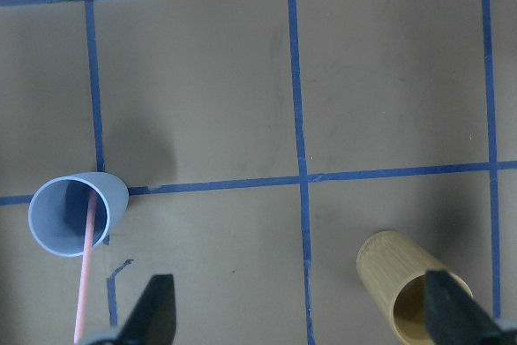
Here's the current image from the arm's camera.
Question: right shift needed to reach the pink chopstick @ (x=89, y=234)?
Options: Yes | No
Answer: No

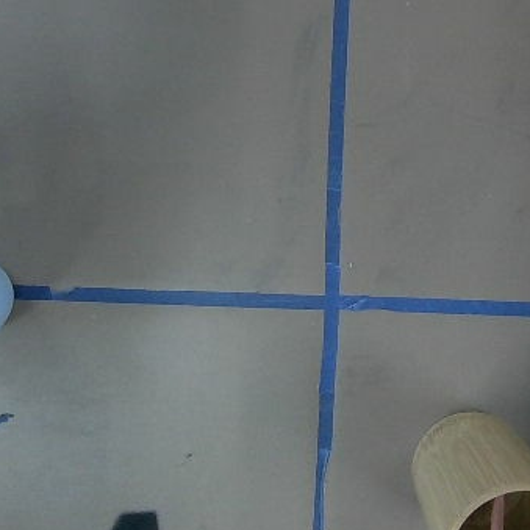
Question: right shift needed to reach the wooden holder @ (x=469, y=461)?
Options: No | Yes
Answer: Yes

